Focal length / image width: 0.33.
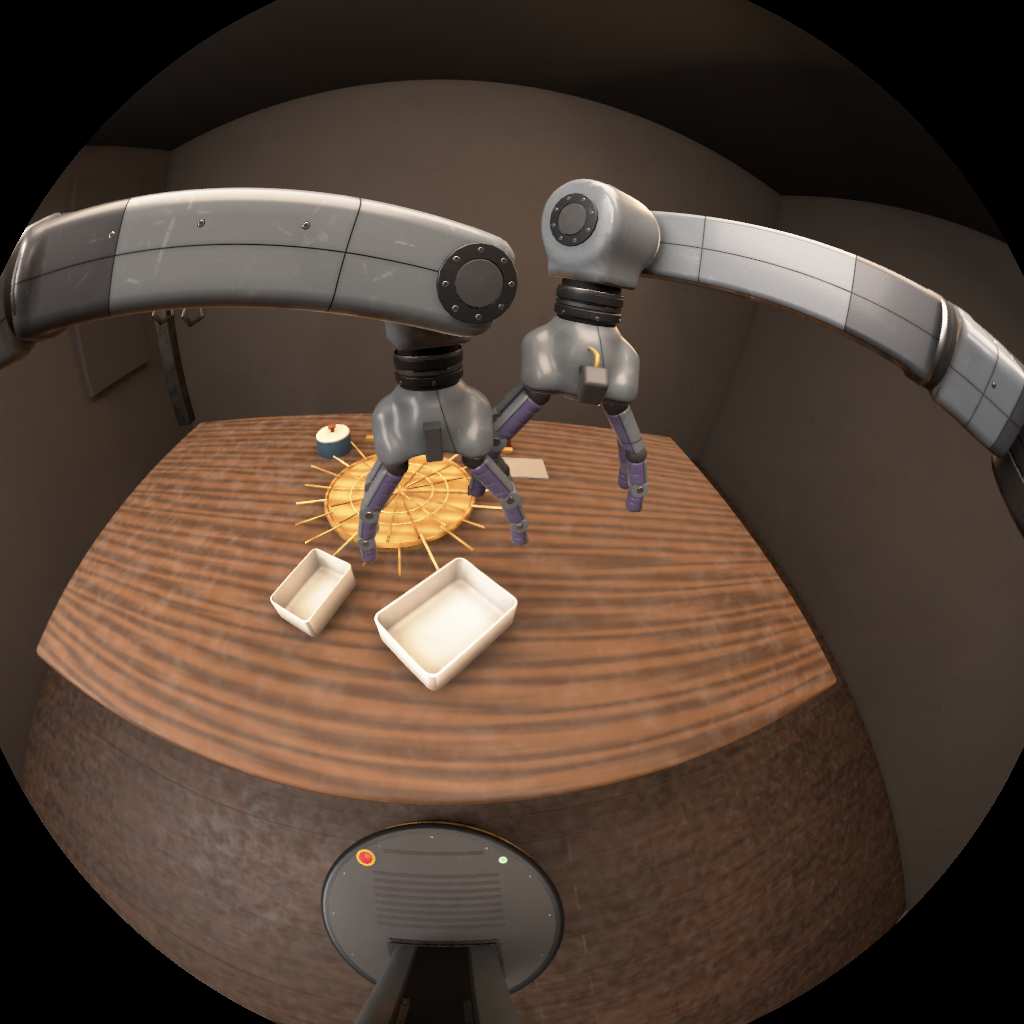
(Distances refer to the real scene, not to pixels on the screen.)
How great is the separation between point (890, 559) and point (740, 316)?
6.674 ft

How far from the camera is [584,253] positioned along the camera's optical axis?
200 mm

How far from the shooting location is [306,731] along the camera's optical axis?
1.097 ft

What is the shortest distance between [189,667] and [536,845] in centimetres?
105.2

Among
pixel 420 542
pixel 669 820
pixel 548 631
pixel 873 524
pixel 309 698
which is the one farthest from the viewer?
pixel 873 524

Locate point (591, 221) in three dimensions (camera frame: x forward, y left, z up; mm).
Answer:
(179, -58, 212)

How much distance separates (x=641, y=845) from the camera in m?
0.678

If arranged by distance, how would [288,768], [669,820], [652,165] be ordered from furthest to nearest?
[652,165], [669,820], [288,768]

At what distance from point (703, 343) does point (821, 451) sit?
1.192m

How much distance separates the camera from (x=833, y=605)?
1.351m

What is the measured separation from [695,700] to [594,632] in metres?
0.216

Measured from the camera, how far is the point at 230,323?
155.0cm

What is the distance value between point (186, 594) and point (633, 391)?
31.35 inches

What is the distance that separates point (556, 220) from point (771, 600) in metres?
0.846

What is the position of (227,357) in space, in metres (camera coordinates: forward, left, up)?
(1.702, 2.106, 1.143)

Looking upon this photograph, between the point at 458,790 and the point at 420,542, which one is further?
the point at 420,542

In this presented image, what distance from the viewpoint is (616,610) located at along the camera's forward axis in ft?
1.886

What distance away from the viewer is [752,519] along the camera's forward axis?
214.6 cm

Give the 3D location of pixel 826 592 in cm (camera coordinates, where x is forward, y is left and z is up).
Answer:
(142.1, -194.8, -49.9)

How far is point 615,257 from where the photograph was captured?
19.7 cm

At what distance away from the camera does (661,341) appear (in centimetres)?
208.3

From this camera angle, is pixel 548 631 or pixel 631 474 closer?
pixel 631 474

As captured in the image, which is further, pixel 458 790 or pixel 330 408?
pixel 330 408
